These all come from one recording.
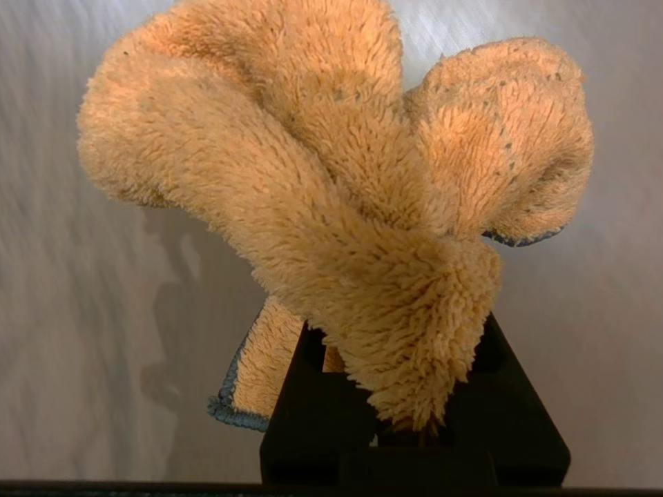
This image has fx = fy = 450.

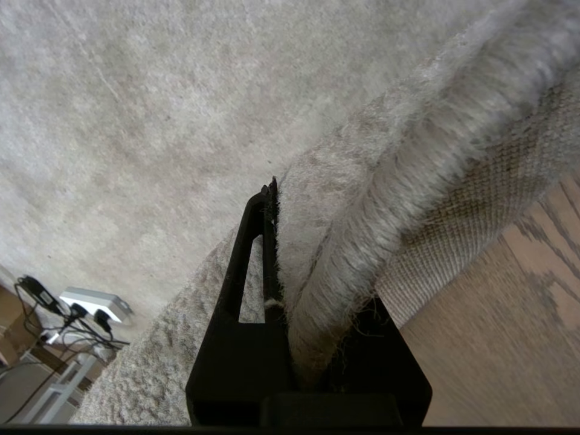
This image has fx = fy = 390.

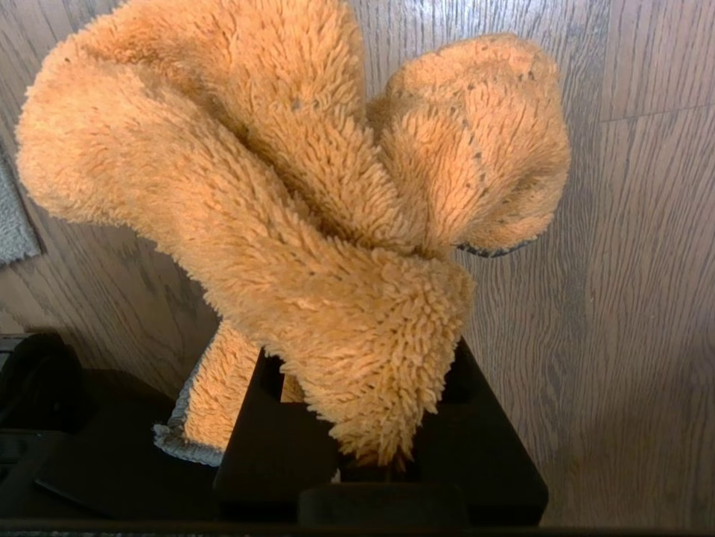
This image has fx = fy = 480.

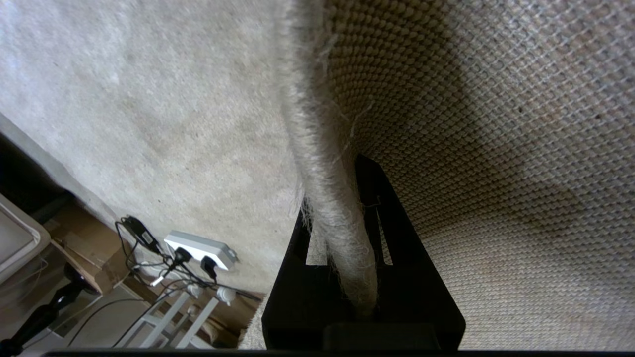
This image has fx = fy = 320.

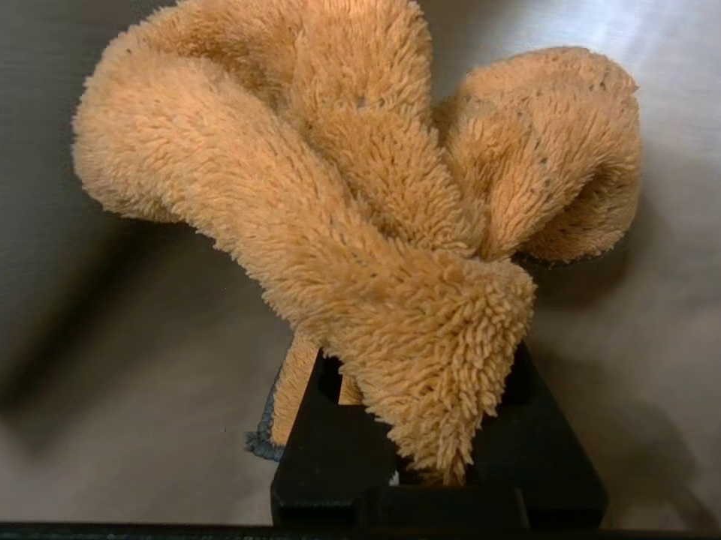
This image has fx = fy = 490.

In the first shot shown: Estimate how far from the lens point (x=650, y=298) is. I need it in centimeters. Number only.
16.8

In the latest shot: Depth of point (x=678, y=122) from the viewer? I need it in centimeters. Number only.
12.5

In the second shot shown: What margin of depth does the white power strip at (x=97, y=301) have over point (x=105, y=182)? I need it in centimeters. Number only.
27.3

